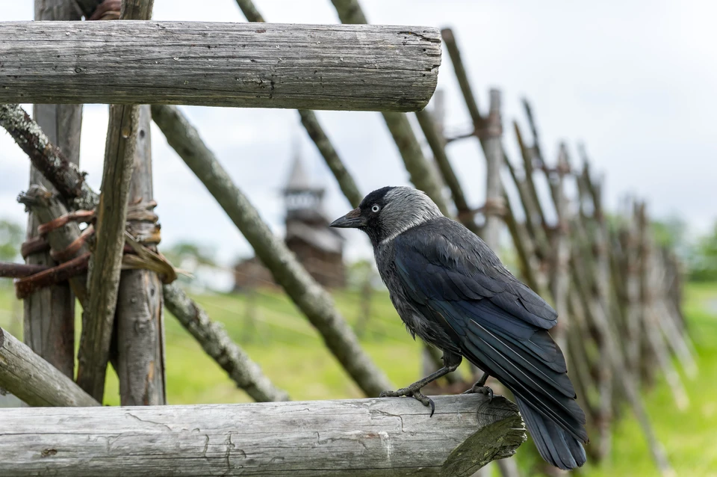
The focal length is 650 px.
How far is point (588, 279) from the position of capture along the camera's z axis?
26.6 ft

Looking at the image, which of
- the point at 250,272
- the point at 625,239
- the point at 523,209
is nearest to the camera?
the point at 523,209

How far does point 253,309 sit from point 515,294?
9.45 m

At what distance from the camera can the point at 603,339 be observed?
7.62 m

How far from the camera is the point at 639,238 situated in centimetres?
998

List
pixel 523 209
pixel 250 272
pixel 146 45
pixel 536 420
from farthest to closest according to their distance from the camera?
1. pixel 250 272
2. pixel 523 209
3. pixel 536 420
4. pixel 146 45

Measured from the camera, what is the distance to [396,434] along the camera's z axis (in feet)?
5.79

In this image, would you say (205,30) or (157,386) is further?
(157,386)

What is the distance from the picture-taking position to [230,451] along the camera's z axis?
167 cm

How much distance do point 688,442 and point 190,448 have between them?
25.7ft

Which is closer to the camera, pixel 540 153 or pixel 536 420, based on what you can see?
pixel 536 420

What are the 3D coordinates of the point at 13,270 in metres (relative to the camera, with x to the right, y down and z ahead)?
(-1.29, 0.12, 2.42)

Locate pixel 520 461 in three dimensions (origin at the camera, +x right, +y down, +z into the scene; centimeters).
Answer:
(166, 227, 661)

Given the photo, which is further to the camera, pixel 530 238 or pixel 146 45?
pixel 530 238

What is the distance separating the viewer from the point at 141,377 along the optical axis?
2.51m

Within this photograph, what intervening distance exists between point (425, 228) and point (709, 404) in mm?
9161

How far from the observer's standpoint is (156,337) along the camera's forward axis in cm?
257

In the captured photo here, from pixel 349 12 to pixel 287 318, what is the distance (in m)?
9.86

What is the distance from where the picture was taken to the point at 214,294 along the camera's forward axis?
12.1 metres

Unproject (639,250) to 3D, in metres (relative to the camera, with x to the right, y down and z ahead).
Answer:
(4.34, 0.18, 10.01)

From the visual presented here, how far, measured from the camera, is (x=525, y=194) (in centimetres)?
598

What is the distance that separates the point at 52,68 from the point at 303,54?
56cm

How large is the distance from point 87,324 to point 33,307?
27 cm
